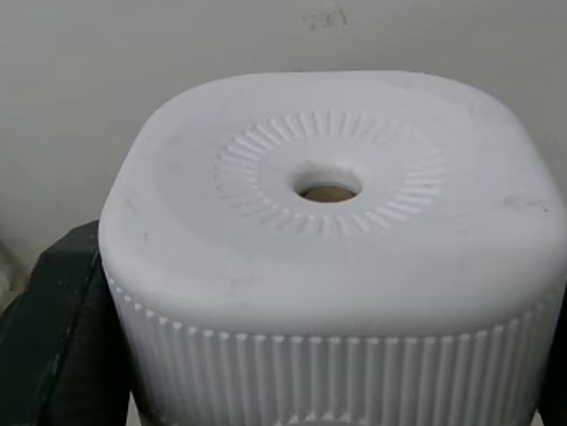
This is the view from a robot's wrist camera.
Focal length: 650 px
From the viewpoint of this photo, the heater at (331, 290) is 6.5 centimeters away.
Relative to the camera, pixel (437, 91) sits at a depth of 9.8 centimeters.
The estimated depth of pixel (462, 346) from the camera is 6.6 centimeters.
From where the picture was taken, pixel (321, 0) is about 16.6 centimeters away.
